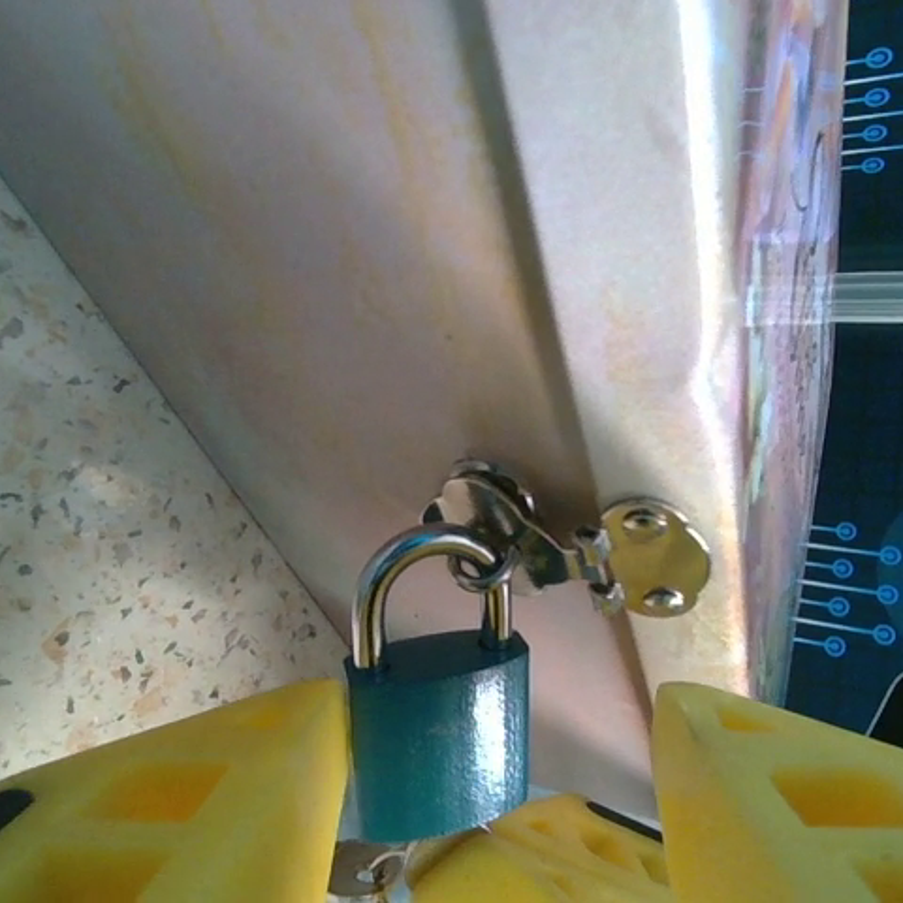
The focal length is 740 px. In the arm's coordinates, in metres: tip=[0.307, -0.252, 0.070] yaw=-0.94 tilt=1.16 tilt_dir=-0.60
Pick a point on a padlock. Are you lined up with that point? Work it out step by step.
Padlock: at (439, 725)
Spot straight below the gripper: (484, 715)
Offset right in the image ≈ -0.005 m
Offset up in the image ≈ 0.000 m
Image right, in the arm's axes = (cos(yaw), sin(yaw)) = (cos(-0.94), sin(-0.94)) = (0.590, -0.808)
Image up, in the arm's axes = (-sin(yaw), cos(yaw)) = (0.808, 0.590)
Move = offset right * image right + offset up * image up = -0.005 * (0.590, -0.808) + 0.000 * (0.808, 0.590) = (-0.003, 0.004) m
Goal = tip + move = (0.307, -0.252) + (-0.003, 0.004) = (0.304, -0.248) m
Distance to move = sqrt((-0.003)^2 + 0.004^2) = 0.005 m
Lined up (within 0.02 m)? 0.005 < 0.02, so yes
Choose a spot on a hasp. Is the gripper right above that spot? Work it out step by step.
Hasp: at (518, 537)
Spot straight below the gripper: (484, 715)
Offset right in the image ≈ 0.004 m
Offset up in the image ≈ 0.023 m
Image right, in the arm's axes = (cos(yaw), sin(yaw)) = (cos(-0.94), sin(-0.94)) = (0.590, -0.808)
Image up, in the arm's axes = (-sin(yaw), cos(yaw)) = (0.808, 0.590)
Move = offset right * image right + offset up * image up = 0.004 * (0.590, -0.808) + 0.023 * (0.808, 0.590) = (0.021, 0.010) m
Goal = tip + move = (0.307, -0.252) + (0.021, 0.010) = (0.328, -0.242) m
Distance to move = sqrt(0.021^2 + 0.010^2) = 0.023 m
Lined up (within 0.02 m)? 0.023 >= 0.02, so no
